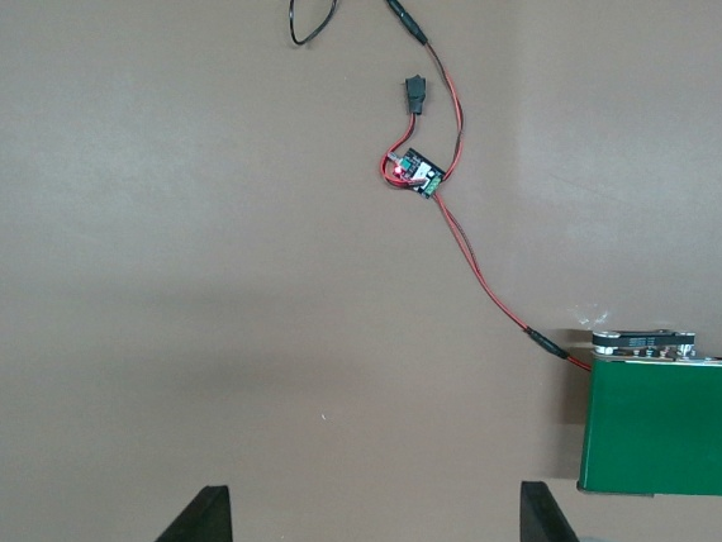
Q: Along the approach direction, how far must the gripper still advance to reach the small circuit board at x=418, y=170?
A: 0.392 m.
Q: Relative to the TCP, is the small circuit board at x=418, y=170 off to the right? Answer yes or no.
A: Yes.
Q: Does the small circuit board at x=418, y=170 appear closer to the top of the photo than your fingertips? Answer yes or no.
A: Yes.
